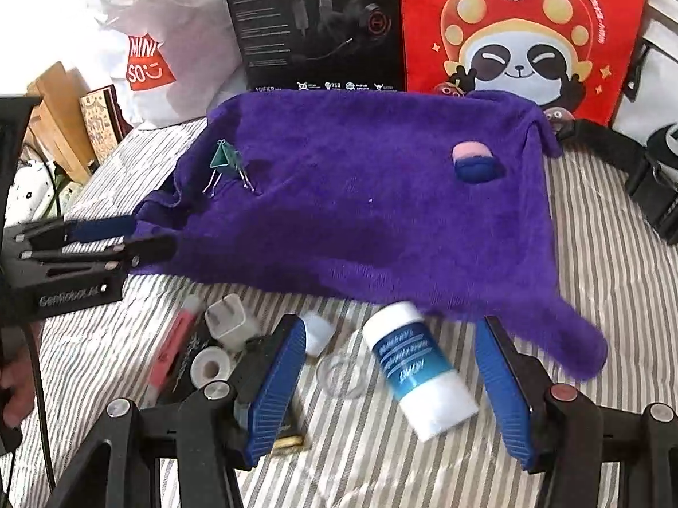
[request] Suppose the picture is shown in a mirror. Does the tape roll then appear on the left? Return JSON.
[reply] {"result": "no"}
[request] To make the tape roll's bounding box enclose the blue-and-white Vaseline tube as well, do you extend it on the left or right side? Return JSON.
[reply] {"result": "right"}
